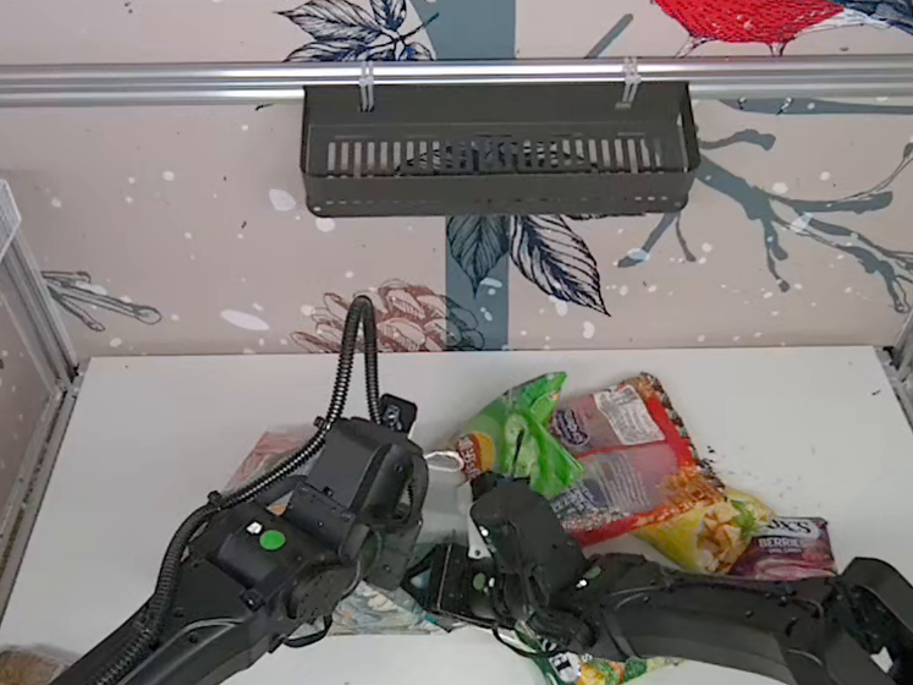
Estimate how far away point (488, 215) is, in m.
1.116
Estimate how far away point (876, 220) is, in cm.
110.2
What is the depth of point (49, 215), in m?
1.084
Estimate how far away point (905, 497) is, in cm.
108.4
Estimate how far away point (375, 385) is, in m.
0.681
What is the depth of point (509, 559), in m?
0.752
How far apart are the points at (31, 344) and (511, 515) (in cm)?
80.5
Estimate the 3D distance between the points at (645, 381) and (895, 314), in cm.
38.6
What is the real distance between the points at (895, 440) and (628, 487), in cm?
40.0
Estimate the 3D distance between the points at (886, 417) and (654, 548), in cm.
40.2
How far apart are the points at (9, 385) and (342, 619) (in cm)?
61.9
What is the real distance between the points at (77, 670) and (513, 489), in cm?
40.0
